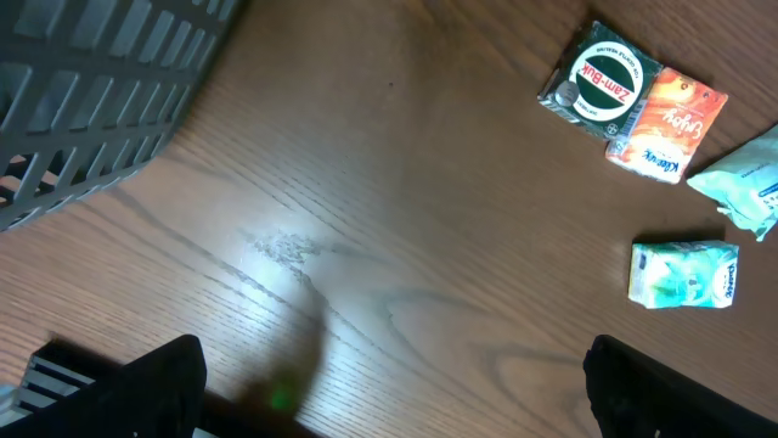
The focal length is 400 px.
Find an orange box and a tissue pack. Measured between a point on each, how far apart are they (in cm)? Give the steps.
Orange box: pixel (667, 122), depth ≈ 29.0 cm
Tissue pack: pixel (683, 270), depth ≈ 31.8 cm
Gap in the image plane ≈ 11.8 cm
Depth gap = 31.8 - 29.0 = 2.8 cm
Straight-line distance = sqrt(gap in the image plane^2 + depth gap^2) = sqrt(11.8^2 + 2.8^2) = 12.1 cm
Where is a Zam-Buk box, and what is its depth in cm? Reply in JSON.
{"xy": [604, 88], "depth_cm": 28.9}
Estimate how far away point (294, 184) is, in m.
0.32
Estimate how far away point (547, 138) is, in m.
0.32
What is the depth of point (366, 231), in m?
0.33
